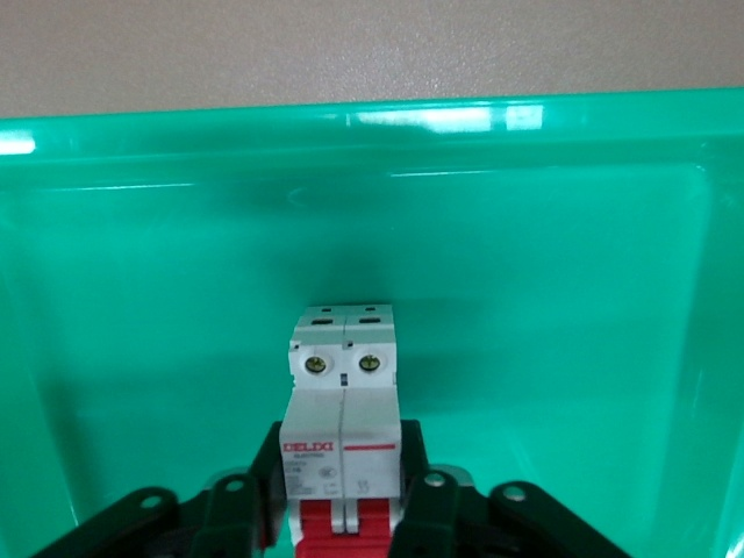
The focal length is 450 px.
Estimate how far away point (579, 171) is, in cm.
17.4
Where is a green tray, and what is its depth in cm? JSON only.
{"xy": [551, 241], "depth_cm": 18.2}
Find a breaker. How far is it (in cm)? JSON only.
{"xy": [340, 436], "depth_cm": 13.2}
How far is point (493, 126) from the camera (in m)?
0.149
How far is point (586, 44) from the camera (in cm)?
16.1
